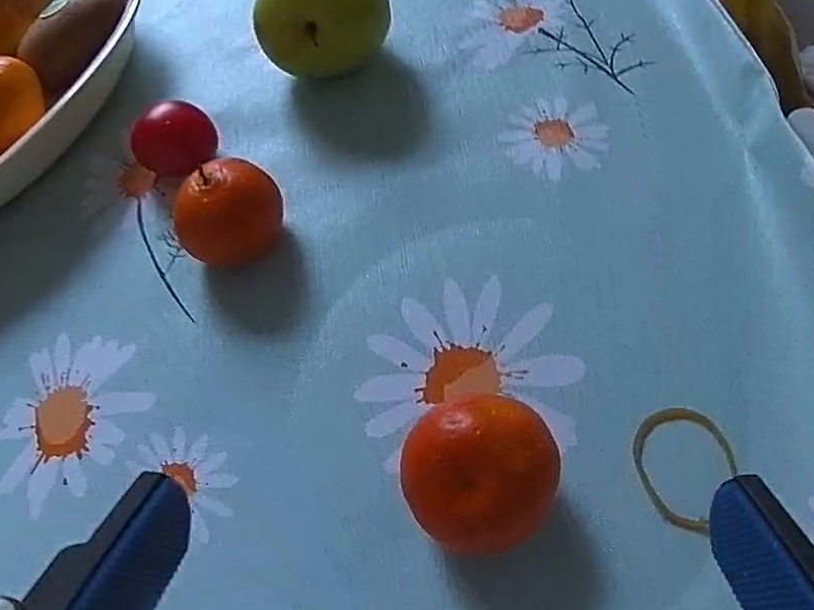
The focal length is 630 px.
The cream bowl at pixel (14, 177) lies at a distance from the tangerine at pixel (480, 472) of about 21.4 centimeters.
The breadth of the tangerine is about 3.8 centimeters.
The tangerine sits 13.7 centimeters from the camera.
The cream bowl is at a depth of 20.5 centimeters.
